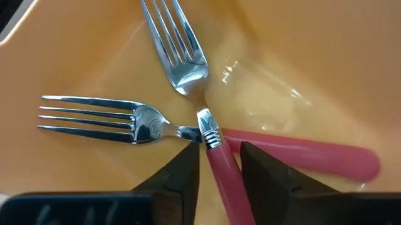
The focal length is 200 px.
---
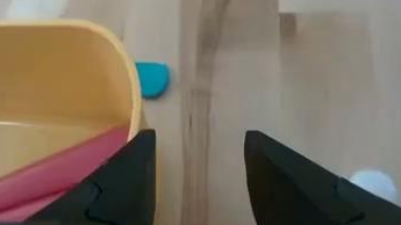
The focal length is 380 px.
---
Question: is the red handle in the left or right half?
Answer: Left.

